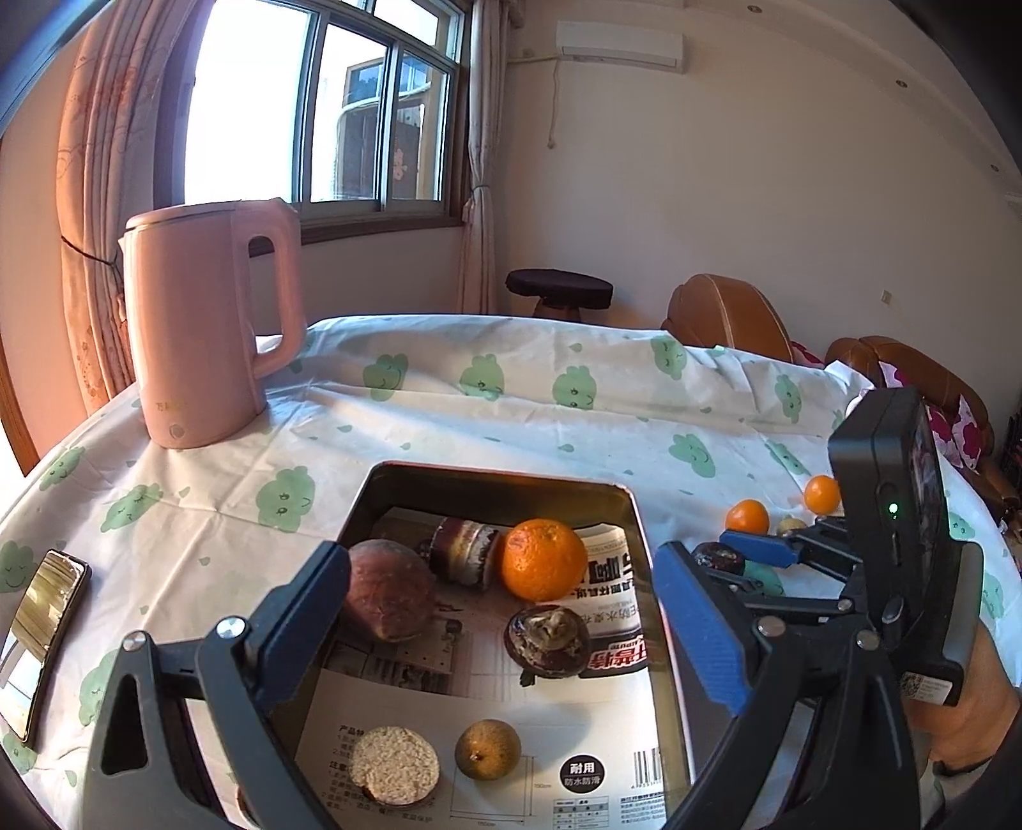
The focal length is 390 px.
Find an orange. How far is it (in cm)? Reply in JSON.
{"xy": [544, 560], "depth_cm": 18.1}
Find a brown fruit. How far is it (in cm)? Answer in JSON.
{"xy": [487, 753], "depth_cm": 10.8}
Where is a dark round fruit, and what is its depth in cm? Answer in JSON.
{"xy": [544, 638], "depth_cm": 15.4}
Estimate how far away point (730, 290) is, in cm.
122.6
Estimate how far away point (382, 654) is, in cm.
16.0
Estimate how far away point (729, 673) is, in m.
0.061
